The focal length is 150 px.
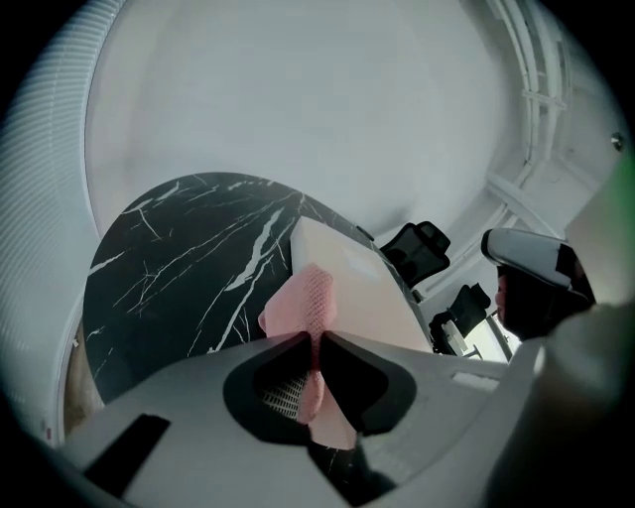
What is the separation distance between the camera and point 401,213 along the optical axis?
1.21 meters

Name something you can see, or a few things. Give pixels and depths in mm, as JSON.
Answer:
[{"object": "cloth", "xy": [313, 303], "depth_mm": 105}]

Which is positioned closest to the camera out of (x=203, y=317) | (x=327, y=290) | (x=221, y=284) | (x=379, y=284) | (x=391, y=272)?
(x=327, y=290)

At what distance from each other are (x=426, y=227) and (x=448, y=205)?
0.57 metres

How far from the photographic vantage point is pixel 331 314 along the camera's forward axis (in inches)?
4.20

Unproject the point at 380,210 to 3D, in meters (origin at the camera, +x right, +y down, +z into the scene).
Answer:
(0.511, -0.366, 1.129)

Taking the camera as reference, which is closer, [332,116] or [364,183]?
[332,116]

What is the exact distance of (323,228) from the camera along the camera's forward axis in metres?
0.30

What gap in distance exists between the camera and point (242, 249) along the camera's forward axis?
229 millimetres

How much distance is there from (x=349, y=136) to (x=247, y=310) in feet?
3.07

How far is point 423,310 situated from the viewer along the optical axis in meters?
1.78

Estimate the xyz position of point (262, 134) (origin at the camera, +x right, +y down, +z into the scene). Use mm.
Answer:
(-266, -596, 591)

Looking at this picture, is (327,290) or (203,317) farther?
(203,317)

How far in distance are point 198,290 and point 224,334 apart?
6.1cm

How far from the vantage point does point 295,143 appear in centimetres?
66.3

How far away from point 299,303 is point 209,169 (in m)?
0.90

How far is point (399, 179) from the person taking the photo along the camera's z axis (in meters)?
0.95

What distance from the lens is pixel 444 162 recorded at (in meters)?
0.90
